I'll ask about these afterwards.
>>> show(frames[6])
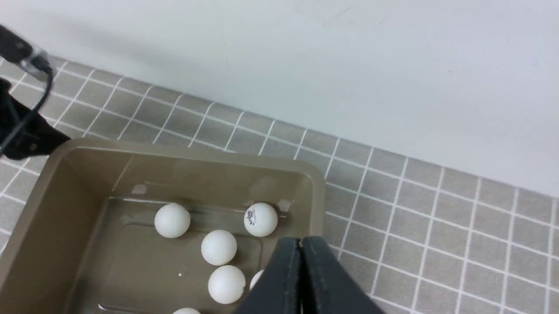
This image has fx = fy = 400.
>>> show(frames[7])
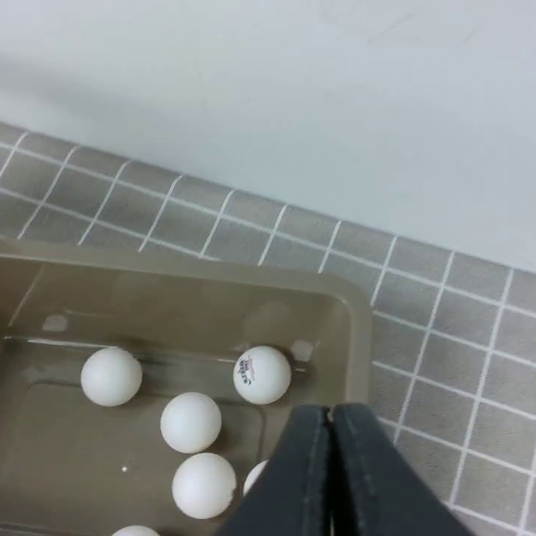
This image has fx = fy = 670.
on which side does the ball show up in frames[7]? left
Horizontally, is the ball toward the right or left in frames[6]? left
